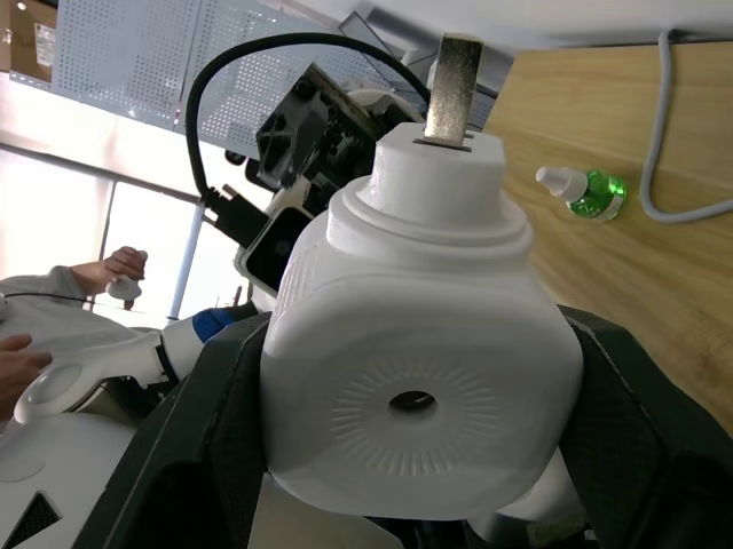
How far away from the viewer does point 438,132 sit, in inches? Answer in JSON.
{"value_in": 3.0}
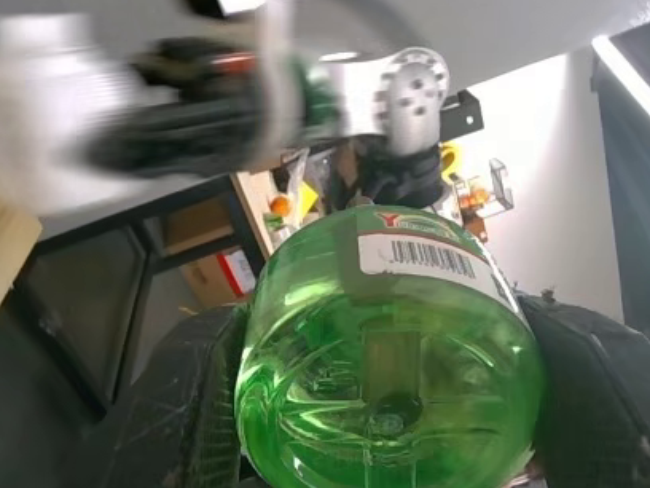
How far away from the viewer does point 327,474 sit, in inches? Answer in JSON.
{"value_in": 3.4}
